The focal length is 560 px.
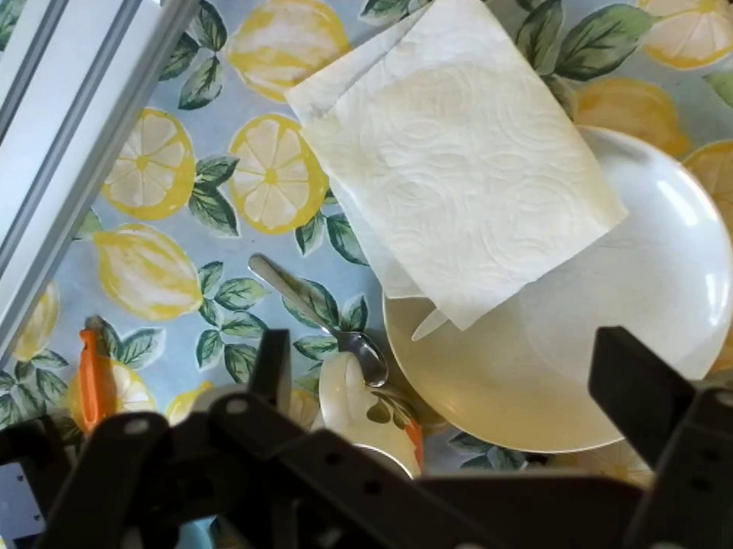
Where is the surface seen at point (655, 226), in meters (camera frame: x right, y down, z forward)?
(0.181, -0.030, 0.364)

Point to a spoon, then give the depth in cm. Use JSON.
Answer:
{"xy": [305, 301], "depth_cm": 41.1}

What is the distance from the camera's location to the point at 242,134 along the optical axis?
1.284 ft

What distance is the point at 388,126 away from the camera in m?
0.364

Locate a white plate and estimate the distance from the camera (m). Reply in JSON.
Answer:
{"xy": [657, 320], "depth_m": 0.378}

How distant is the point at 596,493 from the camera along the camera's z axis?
0.306 ft

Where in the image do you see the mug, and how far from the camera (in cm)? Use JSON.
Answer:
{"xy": [374, 420], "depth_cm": 35.4}

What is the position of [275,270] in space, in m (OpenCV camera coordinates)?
(-0.067, -0.003, 0.409)

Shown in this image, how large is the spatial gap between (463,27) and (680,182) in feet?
0.525

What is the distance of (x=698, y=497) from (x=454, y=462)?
364 mm

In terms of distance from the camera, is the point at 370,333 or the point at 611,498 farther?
the point at 370,333

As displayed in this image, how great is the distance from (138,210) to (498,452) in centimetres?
32.2

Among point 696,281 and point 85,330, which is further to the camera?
point 85,330

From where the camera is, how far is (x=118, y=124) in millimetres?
375

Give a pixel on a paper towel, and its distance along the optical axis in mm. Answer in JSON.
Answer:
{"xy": [458, 158], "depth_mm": 348}

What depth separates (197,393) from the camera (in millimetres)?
438

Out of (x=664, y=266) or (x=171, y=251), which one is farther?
(x=171, y=251)

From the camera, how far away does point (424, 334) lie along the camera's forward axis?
1.272ft

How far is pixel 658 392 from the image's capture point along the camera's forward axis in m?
0.130

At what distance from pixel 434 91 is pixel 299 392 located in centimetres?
23.7

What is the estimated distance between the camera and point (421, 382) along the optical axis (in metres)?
0.389
